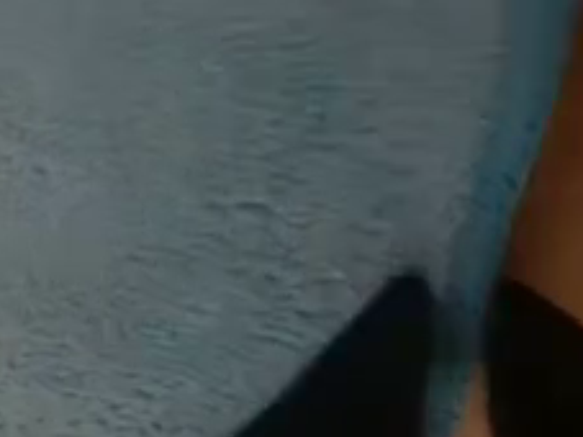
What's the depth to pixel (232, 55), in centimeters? 9.9
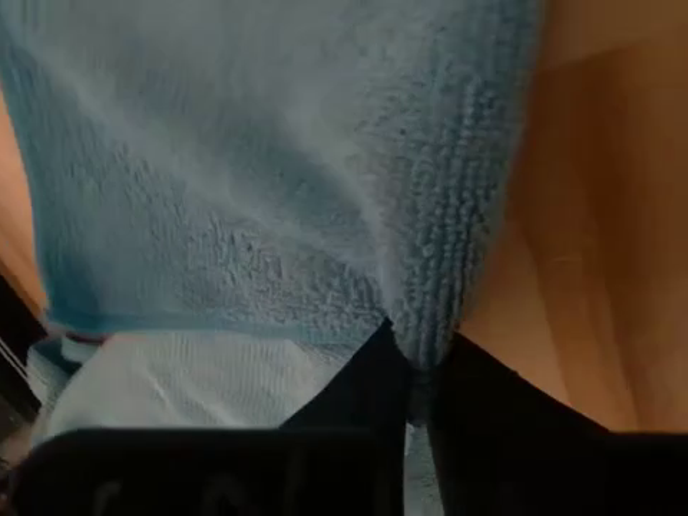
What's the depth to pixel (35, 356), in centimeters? 25.1
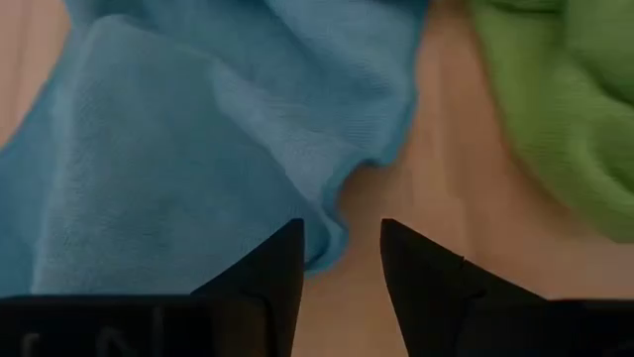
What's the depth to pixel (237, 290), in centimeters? 6.0
